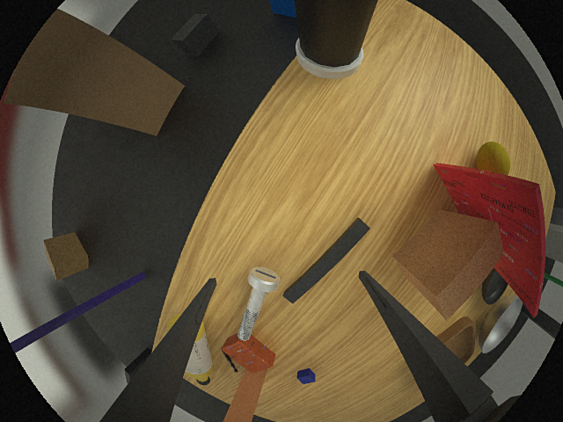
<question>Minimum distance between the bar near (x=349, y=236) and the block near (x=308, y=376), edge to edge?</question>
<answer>roughly 164 mm</answer>
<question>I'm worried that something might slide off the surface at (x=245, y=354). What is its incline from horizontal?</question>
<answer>roughly 1°</answer>
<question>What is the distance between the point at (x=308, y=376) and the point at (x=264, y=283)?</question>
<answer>roughly 217 mm</answer>
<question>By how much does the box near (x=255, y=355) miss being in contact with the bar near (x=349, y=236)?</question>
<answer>roughly 102 mm</answer>
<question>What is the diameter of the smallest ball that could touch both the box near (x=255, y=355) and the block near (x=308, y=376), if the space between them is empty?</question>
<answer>roughly 62 mm</answer>
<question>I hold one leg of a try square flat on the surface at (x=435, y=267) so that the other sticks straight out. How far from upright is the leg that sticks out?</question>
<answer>roughly 90°</answer>
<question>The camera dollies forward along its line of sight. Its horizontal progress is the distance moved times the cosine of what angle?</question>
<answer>roughly 79°</answer>
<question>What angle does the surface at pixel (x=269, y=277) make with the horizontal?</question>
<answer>roughly 89°</answer>
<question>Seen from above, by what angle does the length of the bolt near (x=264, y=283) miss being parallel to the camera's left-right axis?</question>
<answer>roughly 71°</answer>
